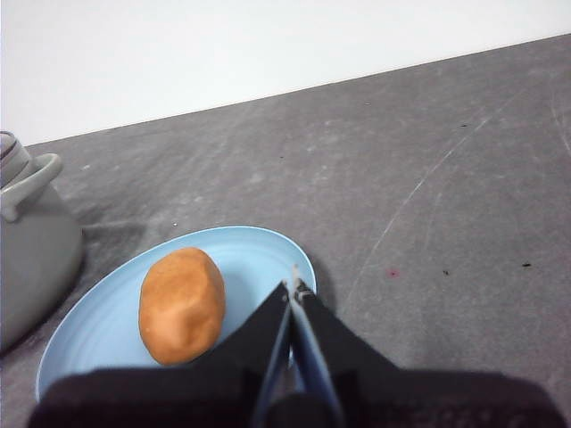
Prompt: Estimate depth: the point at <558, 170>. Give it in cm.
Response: 35.5 centimetres

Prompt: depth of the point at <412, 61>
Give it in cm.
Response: 70.3 centimetres

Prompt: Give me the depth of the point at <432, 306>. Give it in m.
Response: 0.269 metres

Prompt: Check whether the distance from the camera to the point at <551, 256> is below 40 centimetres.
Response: yes

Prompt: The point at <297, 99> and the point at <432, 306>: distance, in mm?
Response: 527 millimetres

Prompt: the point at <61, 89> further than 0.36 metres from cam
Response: yes

